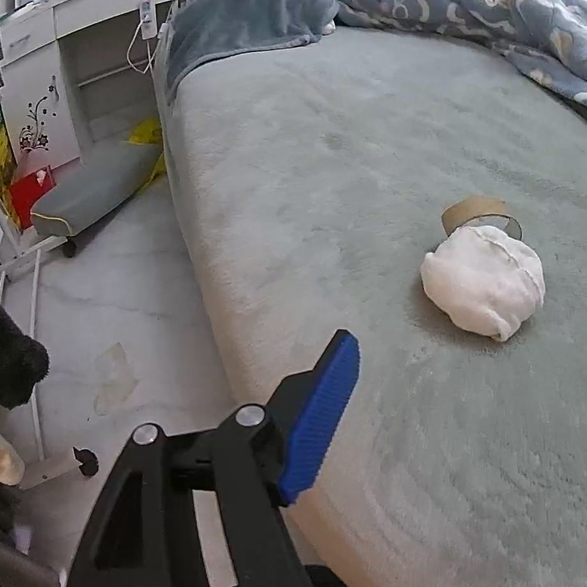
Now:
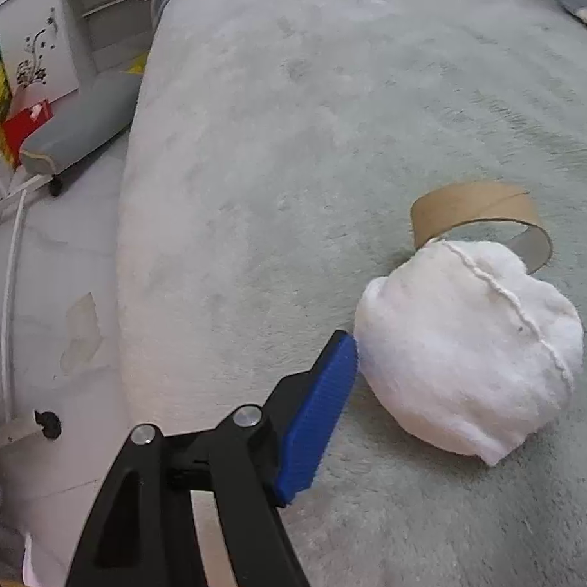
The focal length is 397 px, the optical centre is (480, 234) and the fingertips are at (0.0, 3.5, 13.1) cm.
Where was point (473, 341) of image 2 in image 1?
[487, 268]
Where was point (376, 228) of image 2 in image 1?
[421, 232]
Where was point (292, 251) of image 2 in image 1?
[372, 249]
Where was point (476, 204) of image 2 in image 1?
[477, 208]
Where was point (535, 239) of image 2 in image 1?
[511, 226]
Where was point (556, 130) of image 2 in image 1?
[519, 169]
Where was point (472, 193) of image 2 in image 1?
[473, 203]
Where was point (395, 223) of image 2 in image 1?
[431, 228]
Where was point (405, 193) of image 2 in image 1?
[432, 213]
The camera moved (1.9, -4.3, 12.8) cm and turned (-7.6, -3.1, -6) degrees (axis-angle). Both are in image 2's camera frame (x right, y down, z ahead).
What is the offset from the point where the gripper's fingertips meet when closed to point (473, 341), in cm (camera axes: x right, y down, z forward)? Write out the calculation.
Same point in image 1: (487, 268)
Lens distortion: small
Without the rotation = (487, 268) rotated by (7.6, 3.1, 6) degrees = (508, 217)
Parallax in y = 217 - 341 = -124 px
Pixels from centre = 217 - 234 = -17 px
Depth = (focal length · move down - pixels from centre · move ahead) / parallax = (397 · (-4.3) - (-17) · 12.8) / (-124) = (-1707.1 - (-217.6)) / (-124) = -1489.5 / (-124) = 12.0 cm
Right of the camera = (x - centre x) · depth / focal length = (473 - 480) · 12.0 / 397 = -0.2 cm
Down from the camera = (y - centre y) · depth / focal length = (341 - 234) · 12.0 / 397 = 3.2 cm
From the fingertips = (right, down, depth) - fingertips = (-0.2, 3.2, 12.0) - (0.0, 3.5, 13.1) = (-0.2, -0.3, -1.1) cm
Between the fingers? yes
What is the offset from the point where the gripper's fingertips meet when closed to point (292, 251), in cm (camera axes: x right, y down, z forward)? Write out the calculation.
Same point in image 1: (372, 249)
Lens distortion: too large to triangulate
Depth ≈ 16.4 cm
Right of the camera ≈ -8.4 cm
Down from the camera ≈ 0.8 cm
From the fingertips = (right, down, depth) - fingertips = (-8.4, 0.8, 16.4) - (0.0, 3.5, 13.1) = (-8.4, -2.7, 3.3) cm
Between the fingers? no
